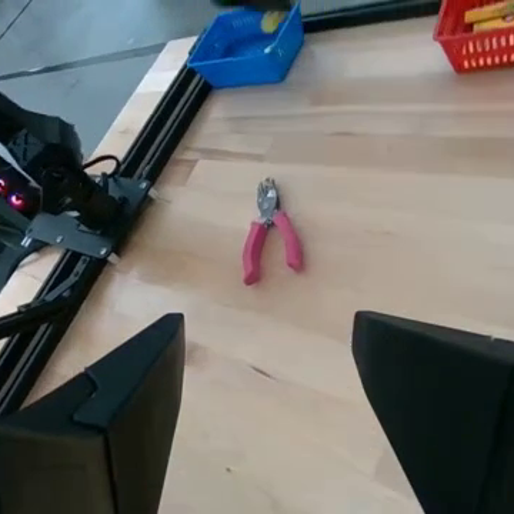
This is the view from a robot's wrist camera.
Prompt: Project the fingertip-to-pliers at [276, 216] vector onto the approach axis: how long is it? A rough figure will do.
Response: 15 inches.

